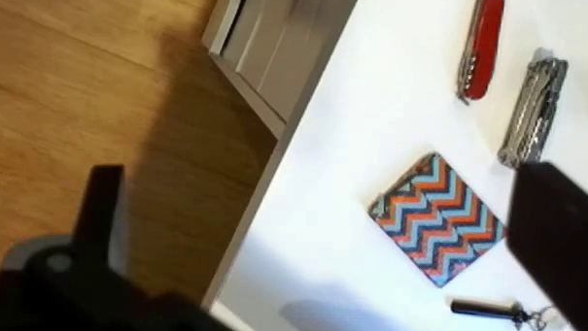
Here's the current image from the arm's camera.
Prompt: What's the camera's distance to the surface at [108, 91]? Use inches.
Response: Roughly 50 in.

Prompt: How much further away from here is the surface at [34, 87] than the surface at [426, 93]? Use inches.
Response: Roughly 24 in.

Prompt: What's the additional depth of the surface at [369, 54] compared with the surface at [554, 171]? Use inches.
Response: Roughly 17 in.

Prompt: Next, the distance between the surface at [369, 54] and the surface at [489, 160]. Use inches.
Response: Roughly 6 in.

